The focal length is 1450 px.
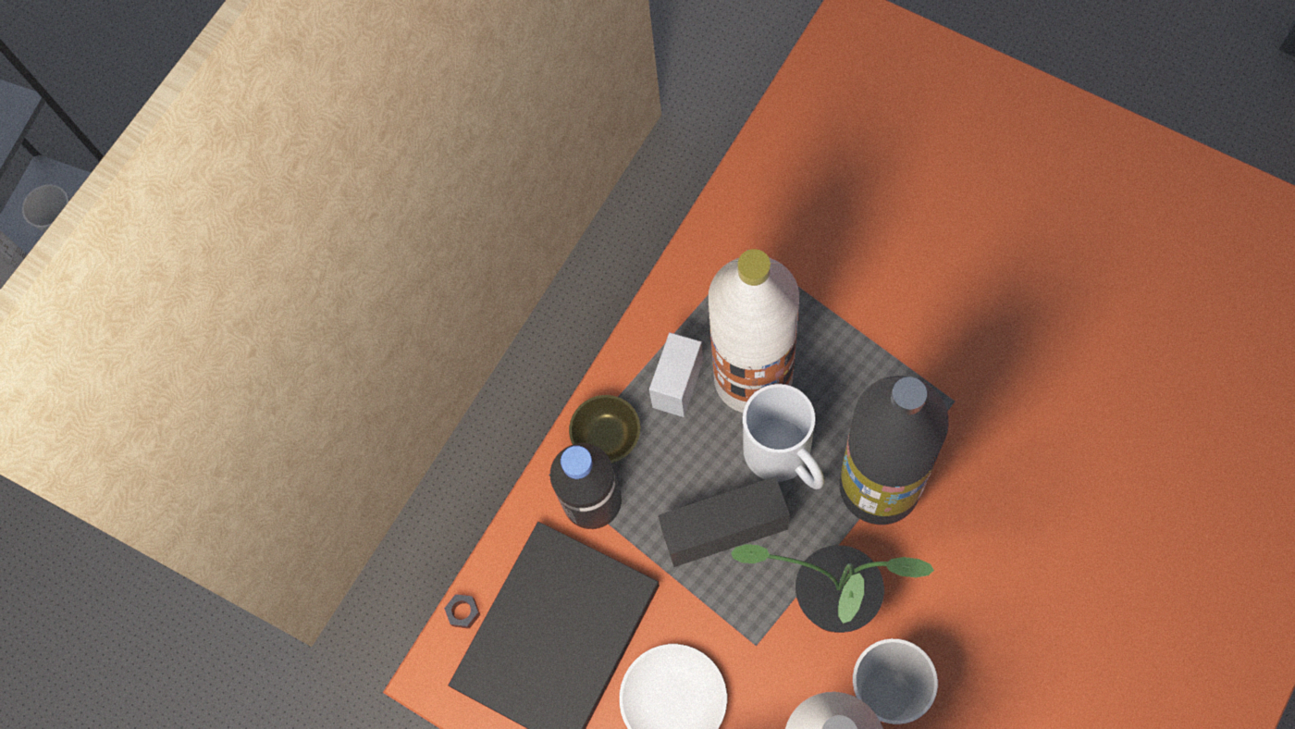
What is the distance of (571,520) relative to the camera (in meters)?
1.57

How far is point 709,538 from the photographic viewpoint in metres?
1.50

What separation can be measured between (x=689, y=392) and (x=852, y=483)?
0.728 ft

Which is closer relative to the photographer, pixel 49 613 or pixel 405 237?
pixel 405 237

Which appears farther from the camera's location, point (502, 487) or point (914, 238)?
point (502, 487)

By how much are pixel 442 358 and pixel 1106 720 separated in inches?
40.94

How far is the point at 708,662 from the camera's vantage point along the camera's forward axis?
1502 millimetres

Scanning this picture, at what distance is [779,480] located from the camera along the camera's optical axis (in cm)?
157.6

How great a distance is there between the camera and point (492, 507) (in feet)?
7.30

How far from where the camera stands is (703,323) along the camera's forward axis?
1.65 meters

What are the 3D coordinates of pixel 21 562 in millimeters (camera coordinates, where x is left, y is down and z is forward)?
(968, 307, 2245)

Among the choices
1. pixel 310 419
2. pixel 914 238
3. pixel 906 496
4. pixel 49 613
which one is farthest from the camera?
pixel 49 613

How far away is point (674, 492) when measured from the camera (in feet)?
5.20

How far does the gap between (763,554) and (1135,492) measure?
464mm

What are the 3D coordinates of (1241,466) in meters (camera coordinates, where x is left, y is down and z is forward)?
(-0.637, 0.109, 1.555)

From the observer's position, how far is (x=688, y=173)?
7.865 feet

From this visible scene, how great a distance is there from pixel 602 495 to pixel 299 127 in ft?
1.56
